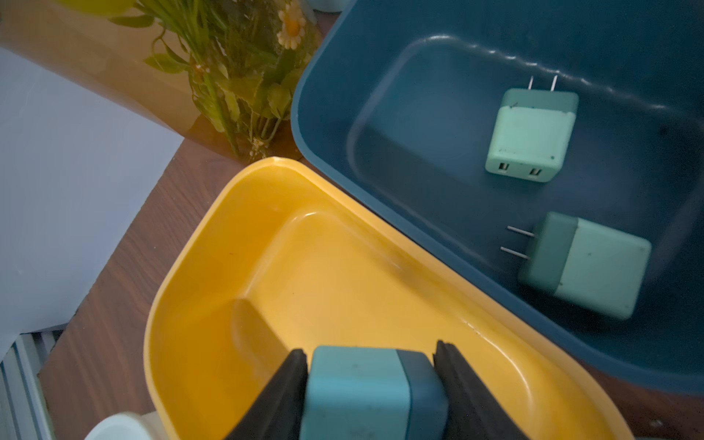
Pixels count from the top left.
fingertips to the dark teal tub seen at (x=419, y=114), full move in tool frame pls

5 cm right; 7 cm up; 17 cm forward

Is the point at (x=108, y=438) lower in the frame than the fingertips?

Yes

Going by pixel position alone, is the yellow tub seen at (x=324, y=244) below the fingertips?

No

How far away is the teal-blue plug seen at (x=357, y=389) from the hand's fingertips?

Around 3 cm

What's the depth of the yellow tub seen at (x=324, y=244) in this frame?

Around 21 cm

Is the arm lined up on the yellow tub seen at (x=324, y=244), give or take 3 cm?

No

